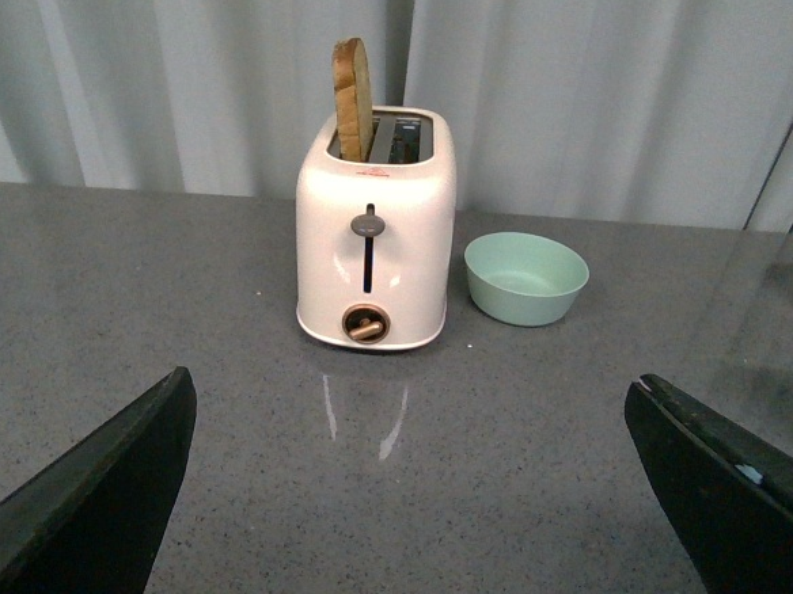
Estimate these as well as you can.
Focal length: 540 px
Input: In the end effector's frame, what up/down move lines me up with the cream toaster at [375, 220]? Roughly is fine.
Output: For the arm to point straight at the cream toaster at [375, 220], its up/down shift in the gripper's own frame is 9 centimetres down.
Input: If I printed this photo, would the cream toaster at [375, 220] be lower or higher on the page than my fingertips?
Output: In the photo, the cream toaster at [375, 220] appears higher than the fingertips.
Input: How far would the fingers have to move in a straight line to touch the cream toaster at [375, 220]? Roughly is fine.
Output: Distance from the claw tips to the cream toaster at [375, 220] is estimated at 29 centimetres.
